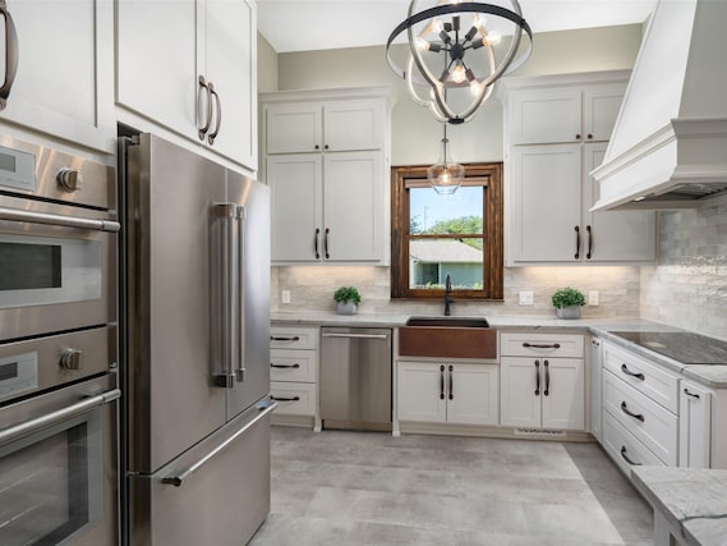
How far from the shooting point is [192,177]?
5.05ft

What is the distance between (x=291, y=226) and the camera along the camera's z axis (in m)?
3.76

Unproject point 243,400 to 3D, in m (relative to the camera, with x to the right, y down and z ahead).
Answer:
(-0.50, 0.54, 1.91)

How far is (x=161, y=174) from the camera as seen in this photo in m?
1.39

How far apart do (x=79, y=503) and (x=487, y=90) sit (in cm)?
186

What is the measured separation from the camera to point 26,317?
103 centimetres

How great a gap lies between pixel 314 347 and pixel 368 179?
4.56 feet

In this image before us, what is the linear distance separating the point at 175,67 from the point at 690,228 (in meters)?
3.12

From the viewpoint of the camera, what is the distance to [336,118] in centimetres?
368

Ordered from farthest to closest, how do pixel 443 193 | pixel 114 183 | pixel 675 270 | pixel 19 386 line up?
pixel 443 193 → pixel 675 270 → pixel 114 183 → pixel 19 386

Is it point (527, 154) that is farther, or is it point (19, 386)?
point (527, 154)

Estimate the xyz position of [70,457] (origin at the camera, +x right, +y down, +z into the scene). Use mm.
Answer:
(-757, 477, 1189)

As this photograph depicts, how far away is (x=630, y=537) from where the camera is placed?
2.10 m

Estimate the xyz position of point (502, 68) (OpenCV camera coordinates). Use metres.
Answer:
(0.48, -0.70, 1.54)

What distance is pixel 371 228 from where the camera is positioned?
3.65 metres

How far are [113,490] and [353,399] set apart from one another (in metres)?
2.23

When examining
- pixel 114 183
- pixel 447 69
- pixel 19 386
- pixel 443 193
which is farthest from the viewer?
pixel 443 193

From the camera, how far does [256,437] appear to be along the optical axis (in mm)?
2068

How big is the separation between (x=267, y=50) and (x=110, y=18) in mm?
2925

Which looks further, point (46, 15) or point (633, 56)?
point (633, 56)

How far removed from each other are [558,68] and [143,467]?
3.96 m

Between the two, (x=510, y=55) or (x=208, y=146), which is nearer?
(x=510, y=55)

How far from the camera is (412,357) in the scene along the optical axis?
132 inches
